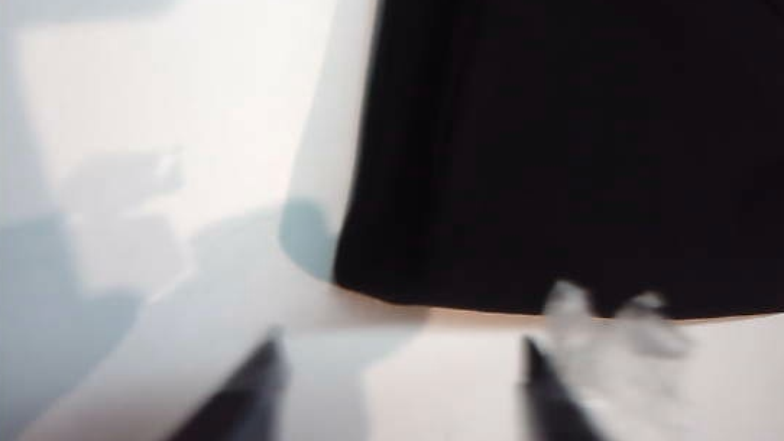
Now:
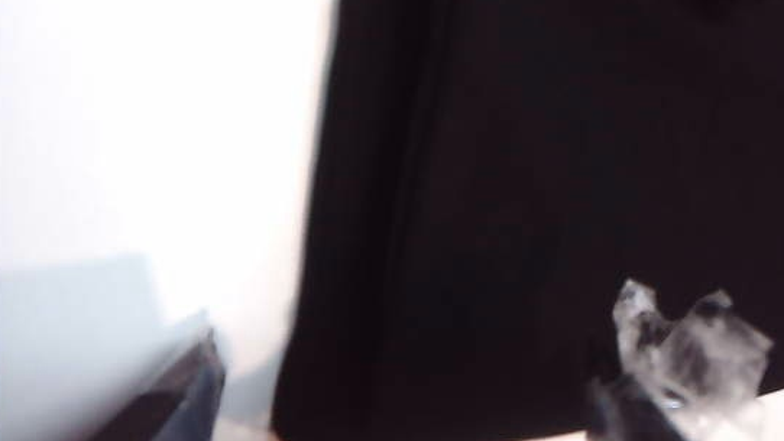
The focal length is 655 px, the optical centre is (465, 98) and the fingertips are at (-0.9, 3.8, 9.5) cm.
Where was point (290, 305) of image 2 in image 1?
[346, 183]
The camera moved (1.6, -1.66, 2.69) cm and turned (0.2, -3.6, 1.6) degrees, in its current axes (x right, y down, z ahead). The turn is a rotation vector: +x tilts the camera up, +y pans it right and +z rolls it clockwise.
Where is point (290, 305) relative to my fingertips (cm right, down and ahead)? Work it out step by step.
Same point in image 1: (346, 183)
Lens distortion: small
With the camera's turn undone = (346, 183) rotated by (-0.2, 3.6, -1.6) degrees = (390, 187)
Shift in y = 187 - 305 = -118 px
Pixels from centre = 187 - 98 = 89 px
Depth = (focal length · move down - pixels from centre · move ahead) / shift = (655 · (-1.66) - 89 · 2.69) / (-118) = (-1087.3 - 239.41) / (-118) = -1326.71 / (-118) = 11.2 cm
Right of the camera = (x - centre x) · depth / focal length = (290 - 465) · 11.2 / 655 = -3.0 cm
Down from the camera = (y - centre y) · depth / focal length = (305 - 98) · 11.2 / 655 = 3.5 cm
From the fingertips = (right, down, depth) - fingertips = (-3.0, 3.5, 11.2) - (-0.9, 3.8, 9.5) = (-2.1, -0.3, 1.7) cm
If I closed now, would that point be between the fingertips? no
